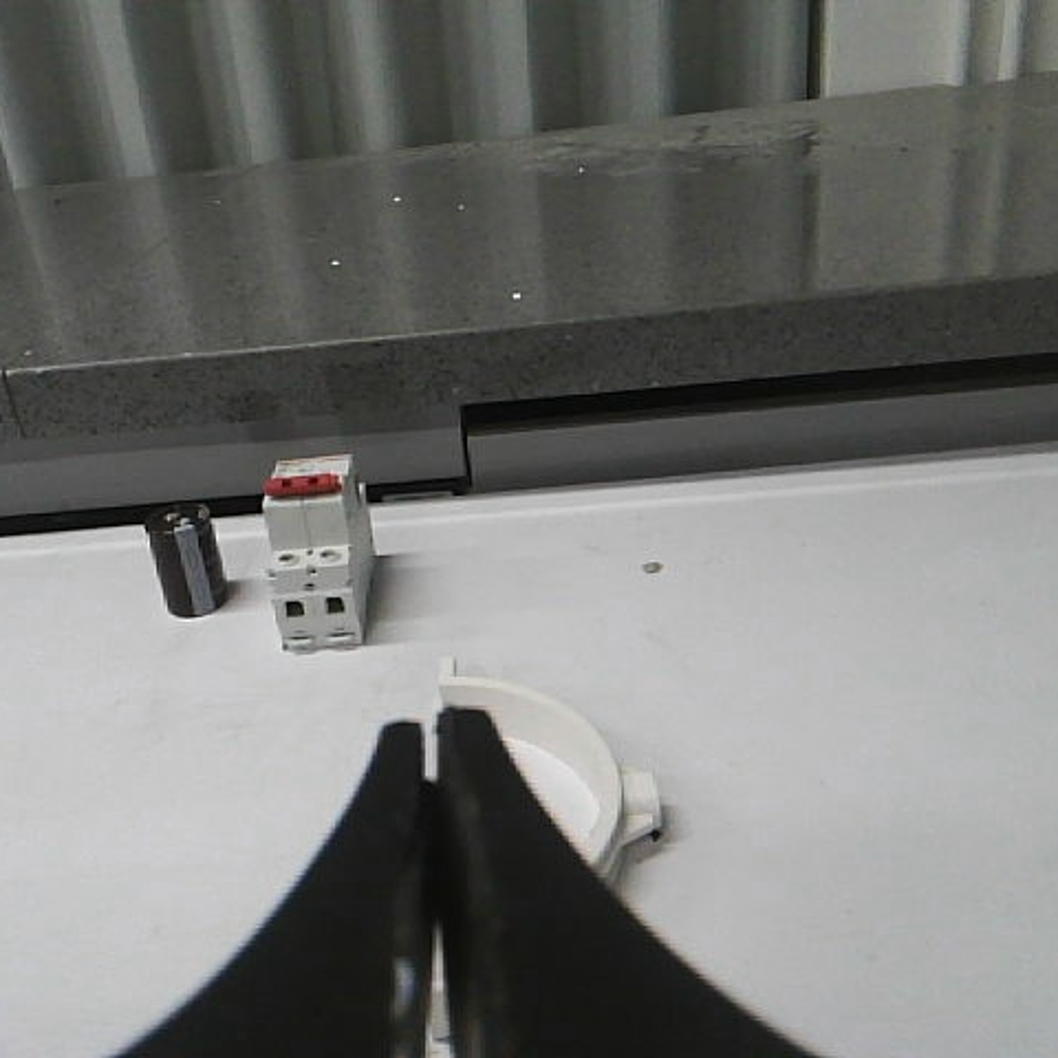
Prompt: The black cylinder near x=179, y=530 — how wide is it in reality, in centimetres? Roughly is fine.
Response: 3 cm

